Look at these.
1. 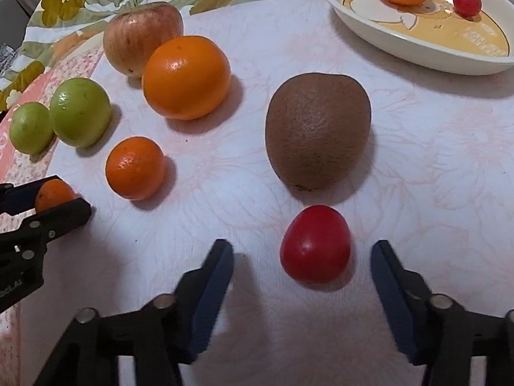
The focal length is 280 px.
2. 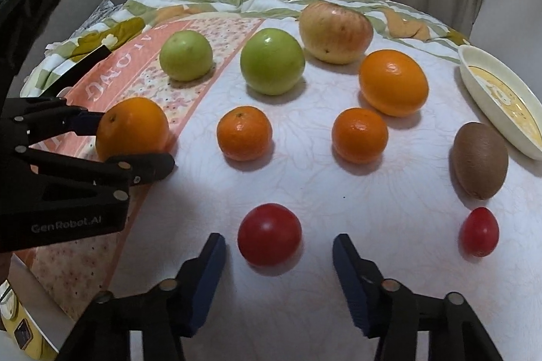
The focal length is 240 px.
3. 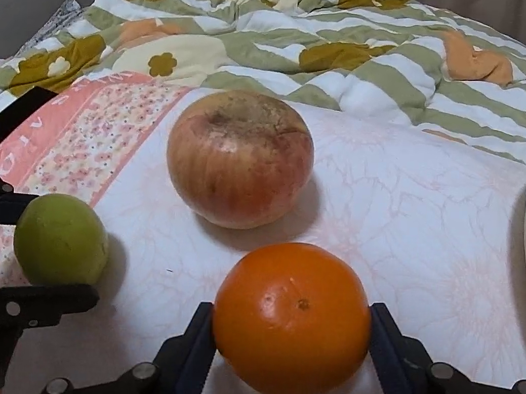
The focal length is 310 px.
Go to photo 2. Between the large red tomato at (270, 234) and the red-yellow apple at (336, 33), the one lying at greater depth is the red-yellow apple.
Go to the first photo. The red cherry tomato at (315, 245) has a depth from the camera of eleven centimetres.
